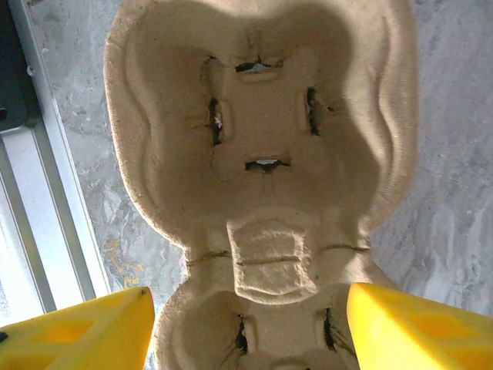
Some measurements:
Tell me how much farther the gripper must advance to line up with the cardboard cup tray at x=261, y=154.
Roughly 0.074 m ahead of the tips.
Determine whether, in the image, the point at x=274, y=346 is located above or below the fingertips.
In the image, the point at x=274, y=346 is below the fingertips.
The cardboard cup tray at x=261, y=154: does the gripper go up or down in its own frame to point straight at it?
It's up in the gripper's frame.
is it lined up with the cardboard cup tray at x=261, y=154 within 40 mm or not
yes
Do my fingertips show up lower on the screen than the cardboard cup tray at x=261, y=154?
Yes.
